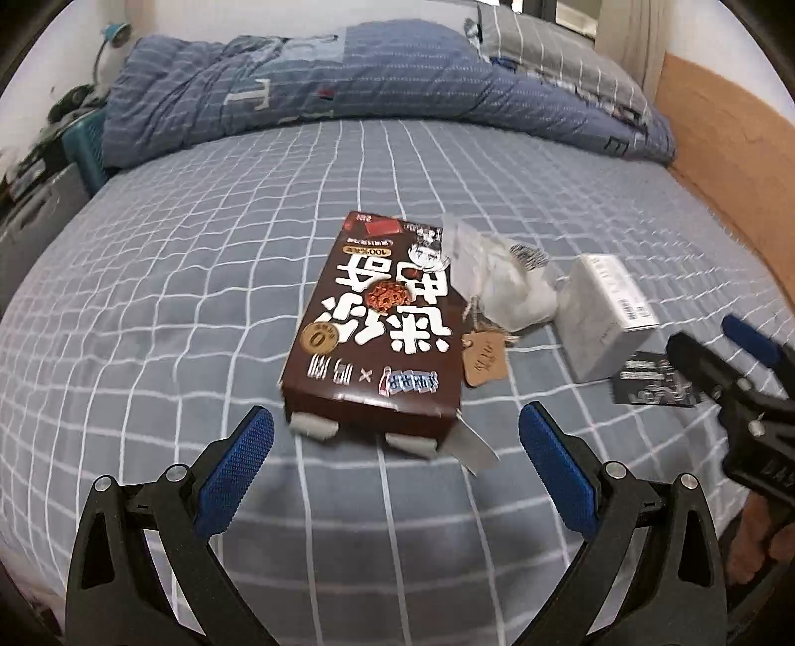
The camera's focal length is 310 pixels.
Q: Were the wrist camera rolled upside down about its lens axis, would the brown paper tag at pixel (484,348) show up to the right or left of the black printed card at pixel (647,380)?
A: Right.
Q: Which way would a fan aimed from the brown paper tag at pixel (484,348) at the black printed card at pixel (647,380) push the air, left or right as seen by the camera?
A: Right.
